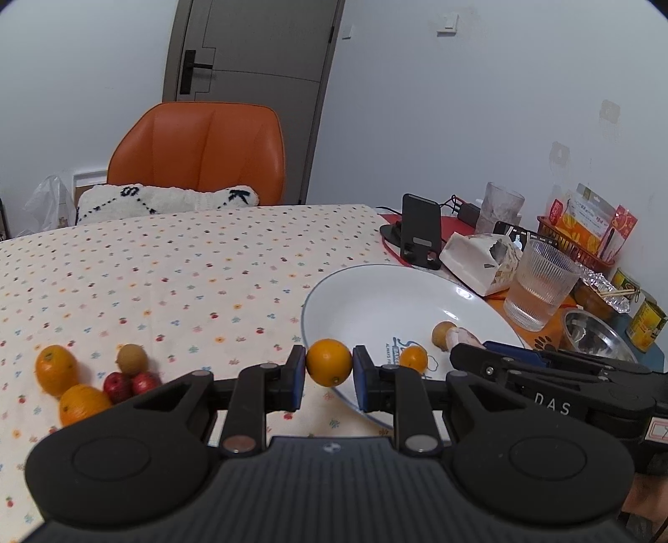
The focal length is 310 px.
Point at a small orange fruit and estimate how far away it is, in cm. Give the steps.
Pixel: (328, 357)
Endpoints: (328, 338), (328, 386)
Apparent size = 386 − 338 = 48 px
True size ≈ 2.3 cm
Distance = focal length × true size / apparent size = 310 × 2.3 / 48 = 14.9 cm
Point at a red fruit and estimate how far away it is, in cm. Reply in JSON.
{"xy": [145, 381], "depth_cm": 16.7}
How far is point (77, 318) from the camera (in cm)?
21.7
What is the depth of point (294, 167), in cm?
175.0
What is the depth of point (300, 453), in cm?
5.7
